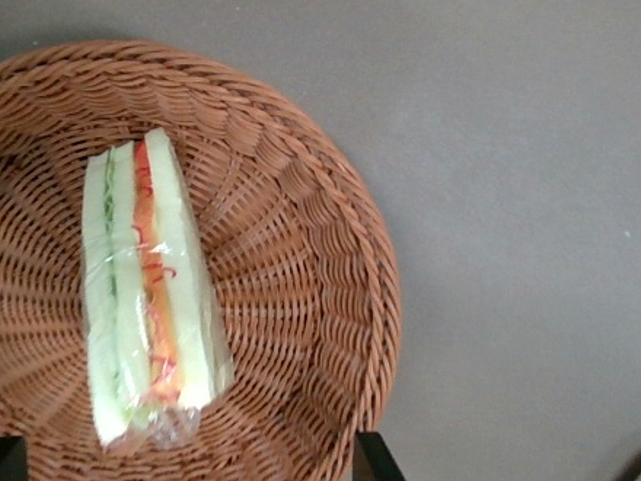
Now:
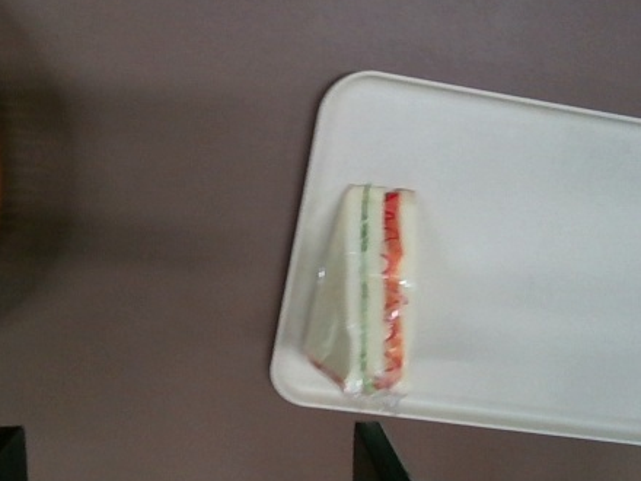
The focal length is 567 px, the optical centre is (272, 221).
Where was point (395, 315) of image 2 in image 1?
out of view
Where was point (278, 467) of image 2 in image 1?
out of view
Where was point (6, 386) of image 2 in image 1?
out of view
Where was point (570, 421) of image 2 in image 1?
out of view
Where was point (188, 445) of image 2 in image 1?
out of view
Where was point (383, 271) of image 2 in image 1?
out of view
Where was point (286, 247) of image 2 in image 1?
out of view
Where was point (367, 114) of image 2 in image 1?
out of view
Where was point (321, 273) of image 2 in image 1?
out of view
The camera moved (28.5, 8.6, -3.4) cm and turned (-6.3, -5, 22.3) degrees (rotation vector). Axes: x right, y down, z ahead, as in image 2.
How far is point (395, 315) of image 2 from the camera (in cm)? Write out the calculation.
Match in image 1: out of view, so can't triangulate
Depth ≈ 36.3 cm
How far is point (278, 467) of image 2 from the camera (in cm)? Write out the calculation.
Match in image 1: out of view, so can't triangulate
Depth ≈ 48.8 cm
